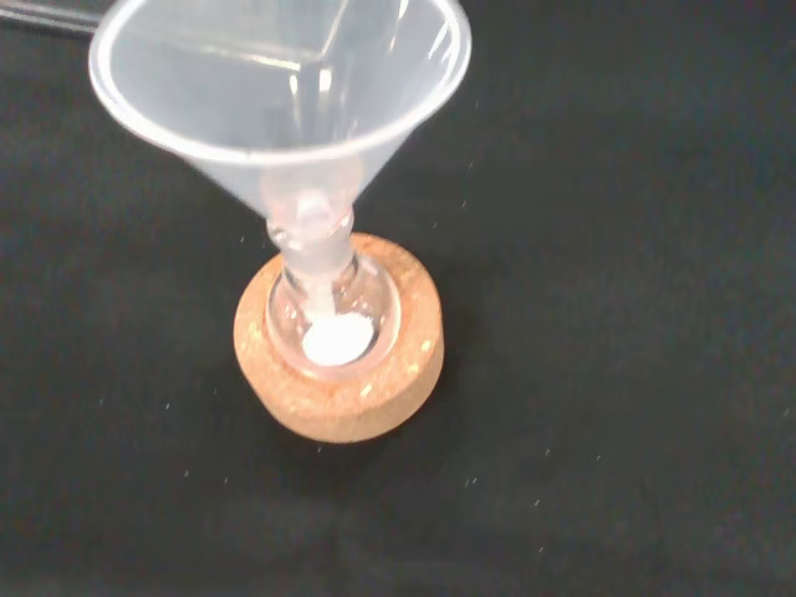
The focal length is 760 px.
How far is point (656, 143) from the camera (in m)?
0.352
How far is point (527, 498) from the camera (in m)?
0.274
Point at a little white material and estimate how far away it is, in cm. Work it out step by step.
Location: (336, 338)
Opposite edges: (302, 347), (374, 332)
Size in the image = sqrt((374 - 302)^2 + (347 - 332)^2) = 74 px
Actual size ≈ 2.6 cm
Distance from the camera = focal length * actual size / size in the image = 760 * 2.6 / 74 = 26.7 cm
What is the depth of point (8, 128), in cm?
39.2
